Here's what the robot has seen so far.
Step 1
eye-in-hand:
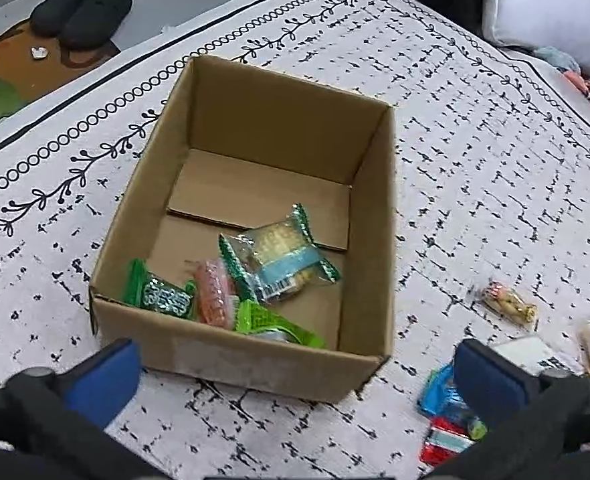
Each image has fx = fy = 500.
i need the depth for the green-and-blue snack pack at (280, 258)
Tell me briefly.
0.328 meters.
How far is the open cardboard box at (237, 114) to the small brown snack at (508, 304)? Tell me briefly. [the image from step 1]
Looks like 0.264 meters.
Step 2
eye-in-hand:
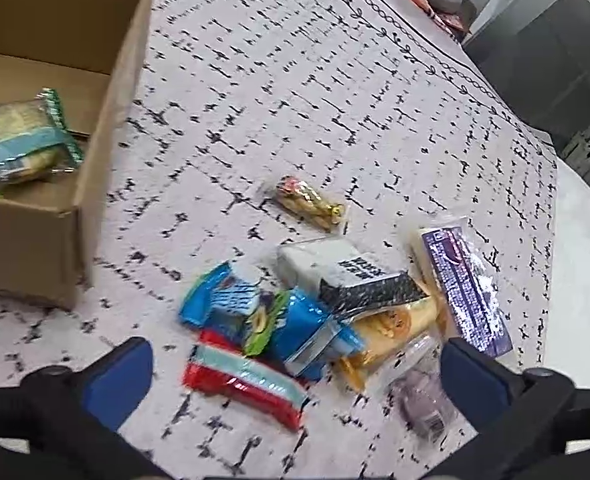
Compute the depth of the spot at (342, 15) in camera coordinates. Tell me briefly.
Maybe 0.542 meters.
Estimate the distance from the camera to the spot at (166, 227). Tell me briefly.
Estimated at 0.300 meters.
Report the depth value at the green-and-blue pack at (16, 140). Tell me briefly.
Maybe 0.245 meters.
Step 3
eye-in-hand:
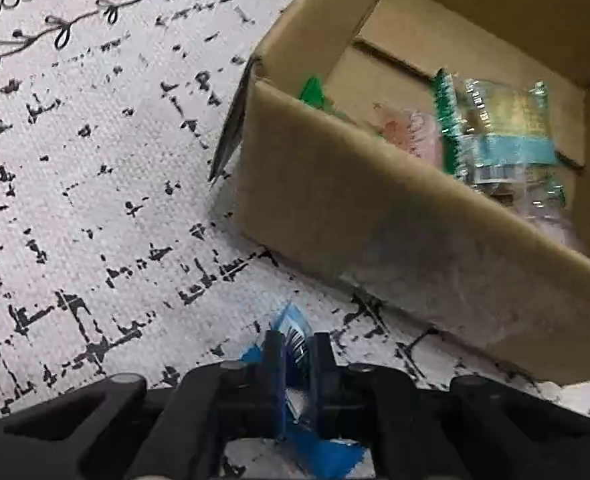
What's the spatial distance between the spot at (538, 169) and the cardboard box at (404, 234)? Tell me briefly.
My estimate is 0.105 meters.
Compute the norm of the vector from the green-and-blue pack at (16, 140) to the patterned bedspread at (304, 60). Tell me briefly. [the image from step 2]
Straight line: 0.292 meters.
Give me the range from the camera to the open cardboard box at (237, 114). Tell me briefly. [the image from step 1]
Somewhere near 0.369 meters.
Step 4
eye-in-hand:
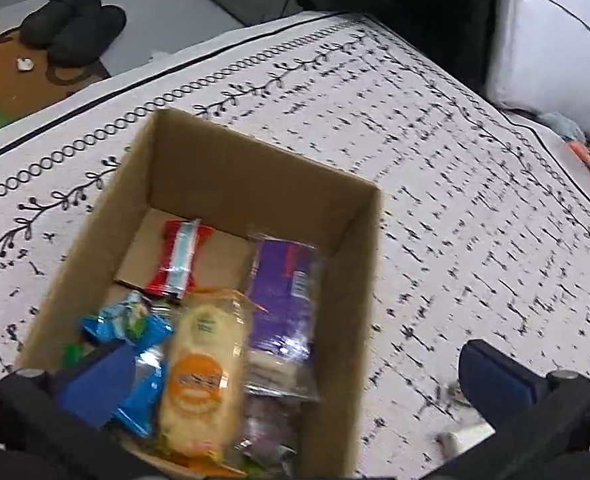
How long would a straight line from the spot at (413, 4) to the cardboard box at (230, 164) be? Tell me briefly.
approx 0.430 meters
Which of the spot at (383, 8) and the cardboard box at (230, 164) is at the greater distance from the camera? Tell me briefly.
My answer is the spot at (383, 8).
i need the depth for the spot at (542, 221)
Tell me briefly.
The camera is 0.512 meters from the spot at (542, 221).
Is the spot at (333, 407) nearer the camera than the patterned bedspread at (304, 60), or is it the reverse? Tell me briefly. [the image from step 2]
That's the spot at (333, 407).
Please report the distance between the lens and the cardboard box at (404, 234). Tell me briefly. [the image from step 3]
0.128 meters from the camera.
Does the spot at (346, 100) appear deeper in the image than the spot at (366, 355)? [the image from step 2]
Yes.
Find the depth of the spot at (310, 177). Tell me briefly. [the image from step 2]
Around 0.373 meters.
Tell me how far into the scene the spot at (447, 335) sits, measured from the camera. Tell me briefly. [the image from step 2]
The camera is 0.326 meters from the spot at (447, 335).
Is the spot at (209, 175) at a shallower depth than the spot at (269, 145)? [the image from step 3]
No.
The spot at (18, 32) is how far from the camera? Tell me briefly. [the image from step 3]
Depth: 0.199 meters.
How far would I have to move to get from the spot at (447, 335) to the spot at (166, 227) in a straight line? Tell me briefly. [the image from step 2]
Roughly 0.198 meters.
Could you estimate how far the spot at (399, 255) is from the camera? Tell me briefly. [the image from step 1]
The depth is 0.399 meters.
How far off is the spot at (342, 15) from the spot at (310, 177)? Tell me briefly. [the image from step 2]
Straight line: 0.278 meters.
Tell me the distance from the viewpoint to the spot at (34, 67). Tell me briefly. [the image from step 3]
About 0.198 meters.
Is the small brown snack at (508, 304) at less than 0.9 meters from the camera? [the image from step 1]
Yes.
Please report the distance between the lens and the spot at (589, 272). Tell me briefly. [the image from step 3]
Around 0.105 meters.
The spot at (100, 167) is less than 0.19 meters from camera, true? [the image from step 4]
No.
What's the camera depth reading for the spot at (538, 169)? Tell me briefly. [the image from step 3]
About 0.194 meters.
